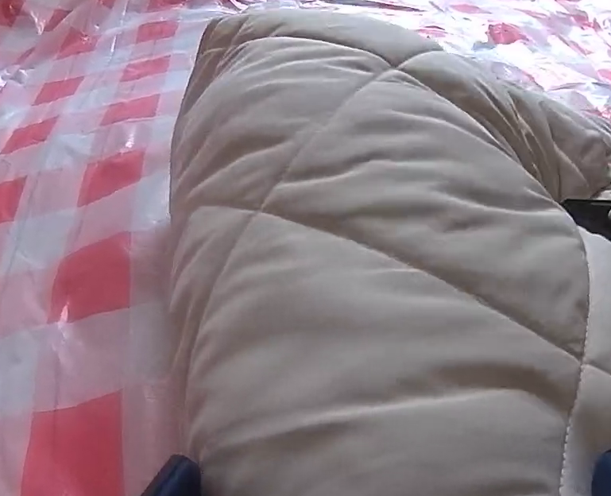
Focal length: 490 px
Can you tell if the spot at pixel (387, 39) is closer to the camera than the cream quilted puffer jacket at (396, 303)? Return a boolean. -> false
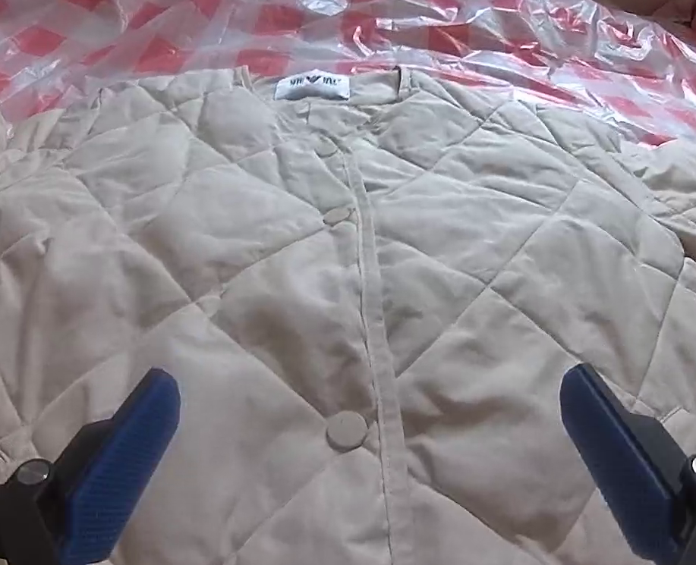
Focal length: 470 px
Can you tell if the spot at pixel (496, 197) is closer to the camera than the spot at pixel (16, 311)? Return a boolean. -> false
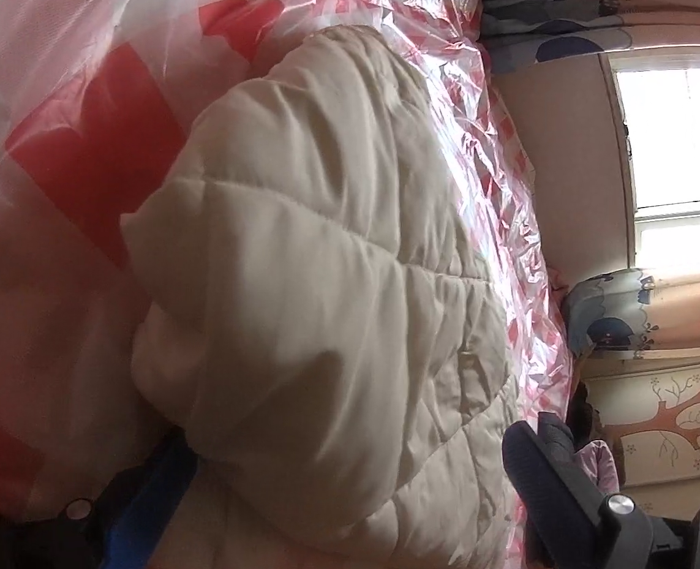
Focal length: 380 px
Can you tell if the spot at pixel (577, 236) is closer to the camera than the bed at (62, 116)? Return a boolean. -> false
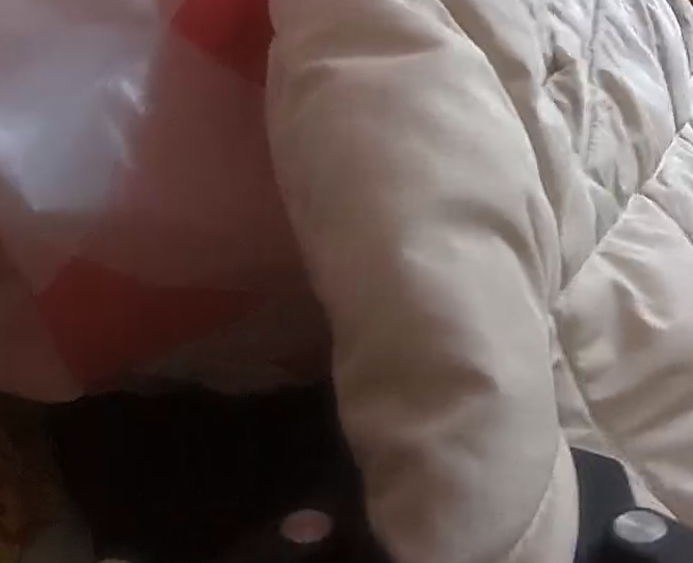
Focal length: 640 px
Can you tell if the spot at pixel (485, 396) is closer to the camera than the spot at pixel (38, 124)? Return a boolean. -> true
